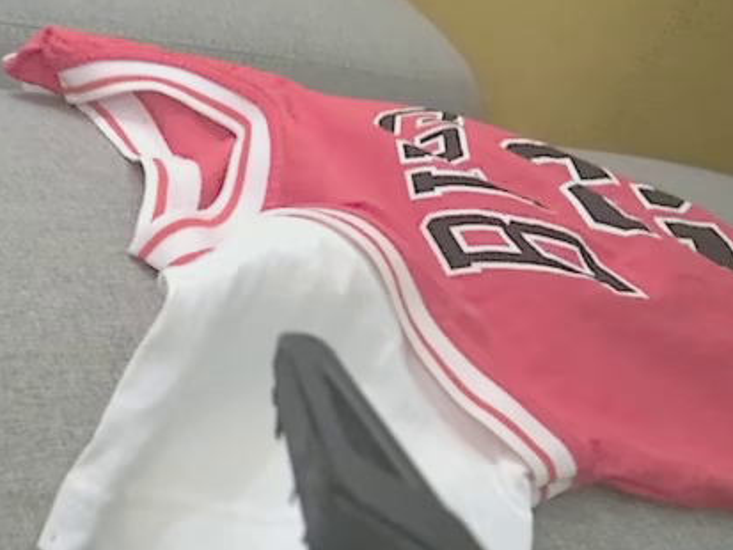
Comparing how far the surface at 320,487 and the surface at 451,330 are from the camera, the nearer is the surface at 320,487.
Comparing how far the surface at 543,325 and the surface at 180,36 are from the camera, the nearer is the surface at 543,325.
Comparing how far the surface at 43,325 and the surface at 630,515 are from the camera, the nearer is the surface at 43,325.
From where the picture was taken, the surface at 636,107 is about 78.6 cm away.
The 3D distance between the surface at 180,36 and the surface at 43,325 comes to 40.8 cm.
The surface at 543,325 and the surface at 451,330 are 3.7 cm apart.
